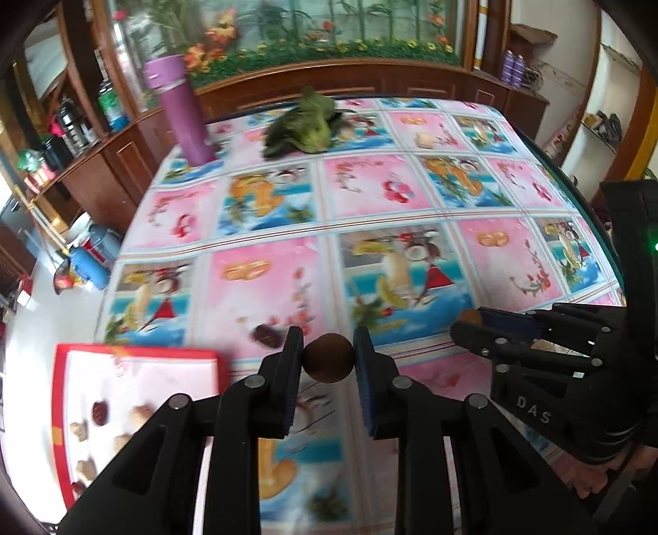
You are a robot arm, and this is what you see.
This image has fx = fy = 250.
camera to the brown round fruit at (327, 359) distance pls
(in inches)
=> 4.2in
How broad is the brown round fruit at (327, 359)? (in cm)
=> 2.4cm
